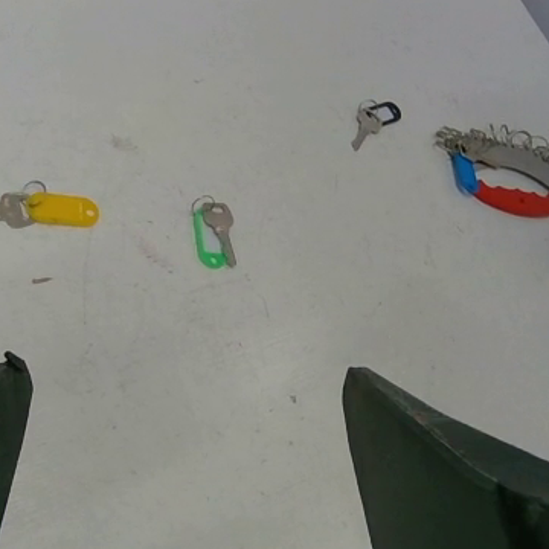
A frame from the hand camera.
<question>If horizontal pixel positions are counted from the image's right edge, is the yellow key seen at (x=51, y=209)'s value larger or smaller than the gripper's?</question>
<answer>larger</answer>
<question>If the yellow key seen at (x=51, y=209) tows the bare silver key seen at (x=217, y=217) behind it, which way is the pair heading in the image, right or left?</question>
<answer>left</answer>
